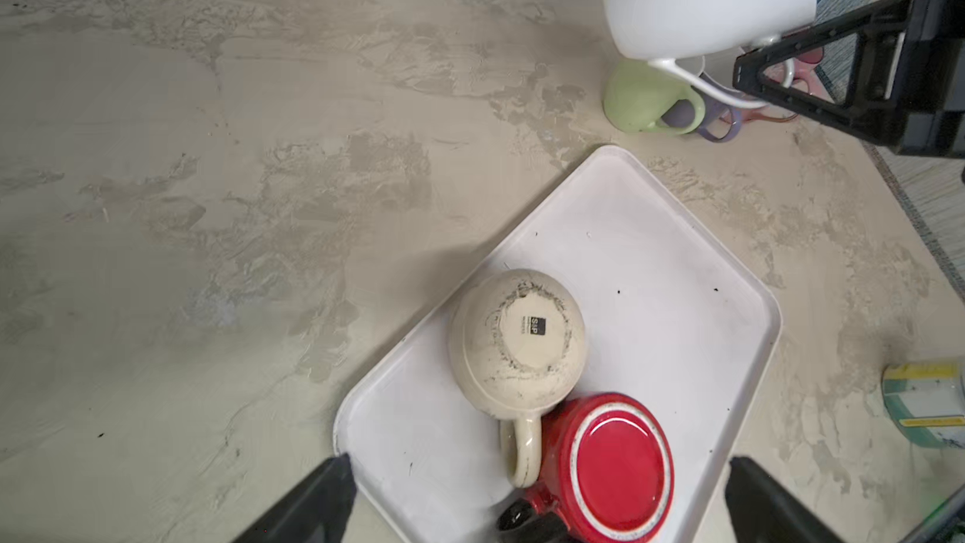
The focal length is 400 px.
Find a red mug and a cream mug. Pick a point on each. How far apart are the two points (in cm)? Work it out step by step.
Red mug: pixel (600, 495), depth ~ 23.9 cm
Cream mug: pixel (518, 335), depth ~ 25.8 cm
Difference in the image plane ~ 9.9 cm
Depth difference = 25.8 - 23.9 = 1.9 cm
Distance = sqrt(difference in the image plane**2 + depth difference**2) = sqrt(9.9**2 + 1.9**2) = 10.1 cm
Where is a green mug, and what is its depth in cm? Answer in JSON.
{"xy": [639, 96], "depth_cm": 42.7}
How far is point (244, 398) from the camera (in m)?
0.277
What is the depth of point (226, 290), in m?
0.299
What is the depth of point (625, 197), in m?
0.443
